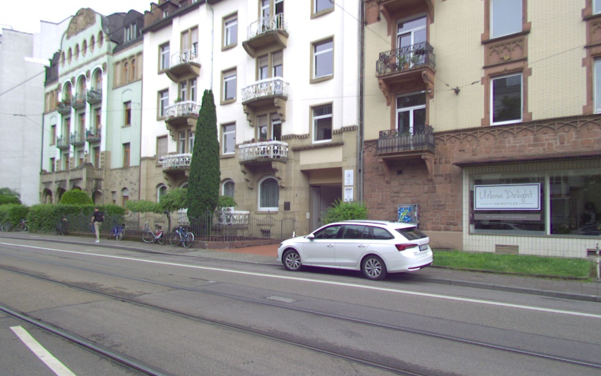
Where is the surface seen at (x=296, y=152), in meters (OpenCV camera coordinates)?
(-0.25, -1.88, 22.58)

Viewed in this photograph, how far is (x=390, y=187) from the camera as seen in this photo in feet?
63.3

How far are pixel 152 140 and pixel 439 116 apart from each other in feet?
73.5

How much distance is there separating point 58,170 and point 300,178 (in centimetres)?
3048

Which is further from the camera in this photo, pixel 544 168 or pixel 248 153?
pixel 248 153

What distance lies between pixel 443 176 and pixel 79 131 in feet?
115

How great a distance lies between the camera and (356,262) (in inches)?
414

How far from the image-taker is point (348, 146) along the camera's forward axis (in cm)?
2055

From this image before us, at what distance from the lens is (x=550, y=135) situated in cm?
1550

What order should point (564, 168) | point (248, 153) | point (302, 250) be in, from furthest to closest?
1. point (248, 153)
2. point (564, 168)
3. point (302, 250)

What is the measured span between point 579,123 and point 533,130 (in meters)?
1.47

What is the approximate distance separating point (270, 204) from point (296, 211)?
2.56m

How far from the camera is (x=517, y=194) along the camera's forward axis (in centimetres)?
1598

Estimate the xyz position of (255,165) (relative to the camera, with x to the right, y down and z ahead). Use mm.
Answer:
(-2655, -1276, 24102)

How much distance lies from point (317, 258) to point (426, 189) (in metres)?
8.77

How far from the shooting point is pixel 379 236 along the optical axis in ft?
33.9

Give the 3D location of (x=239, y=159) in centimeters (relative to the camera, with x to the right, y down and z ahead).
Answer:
(-386, -173, 2570)

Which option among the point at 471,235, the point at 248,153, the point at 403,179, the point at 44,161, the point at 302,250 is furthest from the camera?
the point at 44,161

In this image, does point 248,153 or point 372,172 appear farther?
point 248,153

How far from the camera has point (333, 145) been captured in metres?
21.0

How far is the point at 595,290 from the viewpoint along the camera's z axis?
9094mm

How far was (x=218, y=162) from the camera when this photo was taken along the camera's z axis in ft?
65.3

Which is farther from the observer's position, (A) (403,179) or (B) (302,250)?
(A) (403,179)
